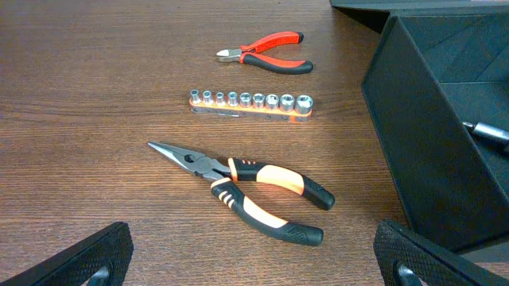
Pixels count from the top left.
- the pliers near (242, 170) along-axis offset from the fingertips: 109 mm
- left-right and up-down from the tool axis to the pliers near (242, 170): left by 9 mm, down by 40 mm
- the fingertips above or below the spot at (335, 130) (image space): below
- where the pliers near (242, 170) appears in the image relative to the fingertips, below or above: above
